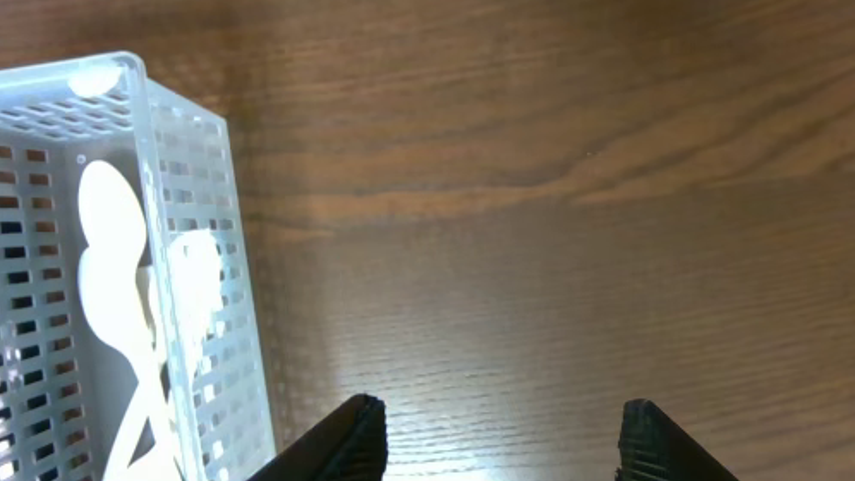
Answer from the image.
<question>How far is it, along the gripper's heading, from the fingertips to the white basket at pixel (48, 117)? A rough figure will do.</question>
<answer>204 millimetres.</answer>
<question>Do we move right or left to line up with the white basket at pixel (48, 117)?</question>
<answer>Left.</answer>
